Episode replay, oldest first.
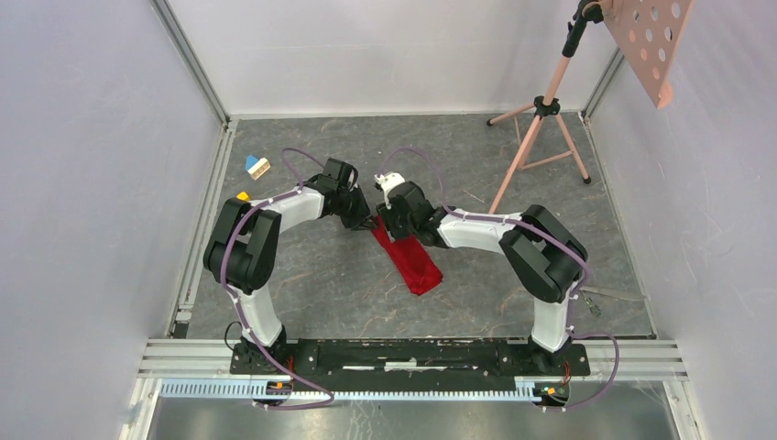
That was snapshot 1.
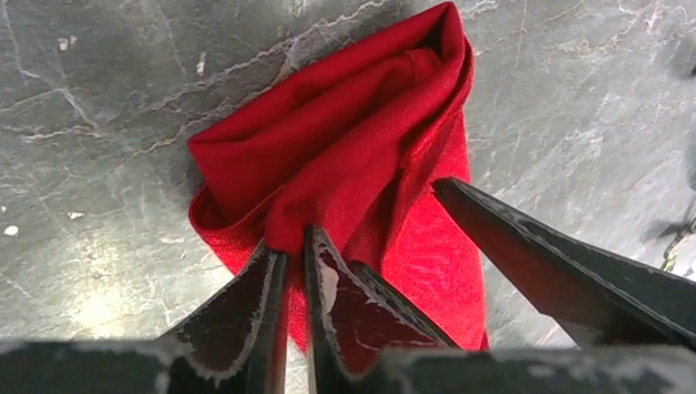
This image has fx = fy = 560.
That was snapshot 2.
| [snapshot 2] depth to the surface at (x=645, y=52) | 26.9 cm |
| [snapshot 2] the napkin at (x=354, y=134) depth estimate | 14.1 cm |
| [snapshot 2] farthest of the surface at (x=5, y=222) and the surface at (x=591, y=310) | The surface at (x=591, y=310) |
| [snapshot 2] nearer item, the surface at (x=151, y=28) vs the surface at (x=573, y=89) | The surface at (x=151, y=28) |
